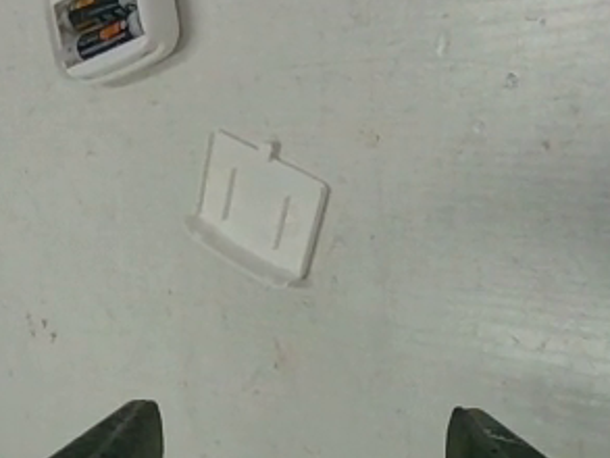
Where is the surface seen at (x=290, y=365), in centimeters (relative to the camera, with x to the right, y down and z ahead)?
(-0.5, 4.4, 25.9)

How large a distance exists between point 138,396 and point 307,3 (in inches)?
6.42

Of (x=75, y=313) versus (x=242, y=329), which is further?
(x=75, y=313)

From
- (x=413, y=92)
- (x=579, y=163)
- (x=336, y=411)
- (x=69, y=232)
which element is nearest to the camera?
(x=579, y=163)

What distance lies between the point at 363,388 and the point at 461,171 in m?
0.072

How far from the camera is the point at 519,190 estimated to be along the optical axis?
201 millimetres

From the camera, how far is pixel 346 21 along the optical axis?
229 mm

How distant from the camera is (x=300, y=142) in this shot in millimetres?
245

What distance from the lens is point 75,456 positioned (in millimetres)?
110

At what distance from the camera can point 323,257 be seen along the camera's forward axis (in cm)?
24.4

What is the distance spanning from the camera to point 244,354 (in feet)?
0.894

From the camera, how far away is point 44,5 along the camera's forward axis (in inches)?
11.44

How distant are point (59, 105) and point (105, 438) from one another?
22.4 centimetres

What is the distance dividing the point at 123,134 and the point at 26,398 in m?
0.147

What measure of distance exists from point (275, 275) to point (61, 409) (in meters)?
0.150

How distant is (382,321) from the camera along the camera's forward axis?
9.19 inches

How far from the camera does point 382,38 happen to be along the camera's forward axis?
222 millimetres

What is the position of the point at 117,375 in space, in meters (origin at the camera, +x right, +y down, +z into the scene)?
(-0.074, 0.058, 0.321)

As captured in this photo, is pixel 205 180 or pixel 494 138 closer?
pixel 494 138

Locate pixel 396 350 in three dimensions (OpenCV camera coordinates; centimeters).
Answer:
(2.6, 3.5, 23.1)

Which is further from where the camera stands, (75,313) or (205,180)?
(75,313)

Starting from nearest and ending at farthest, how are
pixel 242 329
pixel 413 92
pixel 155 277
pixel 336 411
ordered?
pixel 413 92 → pixel 336 411 → pixel 242 329 → pixel 155 277

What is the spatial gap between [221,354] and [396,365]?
0.238 feet
